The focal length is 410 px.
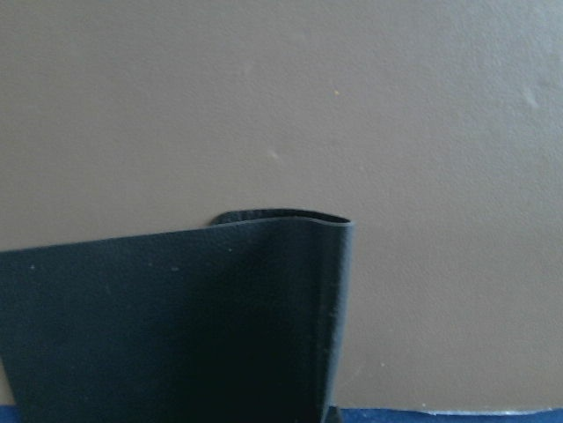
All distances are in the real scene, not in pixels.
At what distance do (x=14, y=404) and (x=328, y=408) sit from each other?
0.127 metres

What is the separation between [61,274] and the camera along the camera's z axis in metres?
0.151

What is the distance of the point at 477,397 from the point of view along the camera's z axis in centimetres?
17.0

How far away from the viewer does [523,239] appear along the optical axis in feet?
0.507

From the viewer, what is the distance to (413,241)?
0.504 ft

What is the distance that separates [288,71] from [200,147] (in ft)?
0.132

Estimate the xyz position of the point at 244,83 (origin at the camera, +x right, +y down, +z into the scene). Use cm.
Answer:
(-1.3, -4.3, 13.9)

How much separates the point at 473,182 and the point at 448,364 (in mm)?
75

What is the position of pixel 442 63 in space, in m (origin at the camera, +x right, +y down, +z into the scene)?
(0.055, -0.050, 0.139)

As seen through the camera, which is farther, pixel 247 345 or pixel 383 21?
pixel 247 345

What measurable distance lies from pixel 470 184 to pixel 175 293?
116 mm

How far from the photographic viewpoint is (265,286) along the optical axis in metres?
0.153

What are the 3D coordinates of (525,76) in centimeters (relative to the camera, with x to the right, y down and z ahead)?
(8.5, -4.7, 14.1)

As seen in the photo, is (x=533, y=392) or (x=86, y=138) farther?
(x=533, y=392)

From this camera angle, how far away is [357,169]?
14.7 centimetres

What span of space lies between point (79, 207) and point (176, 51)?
2.59 inches

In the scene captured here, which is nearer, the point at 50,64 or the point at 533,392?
the point at 50,64

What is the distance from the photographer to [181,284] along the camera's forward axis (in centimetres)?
15.2

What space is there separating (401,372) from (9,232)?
6.34 inches

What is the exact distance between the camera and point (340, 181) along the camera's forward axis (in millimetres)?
148

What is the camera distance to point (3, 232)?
5.88 inches
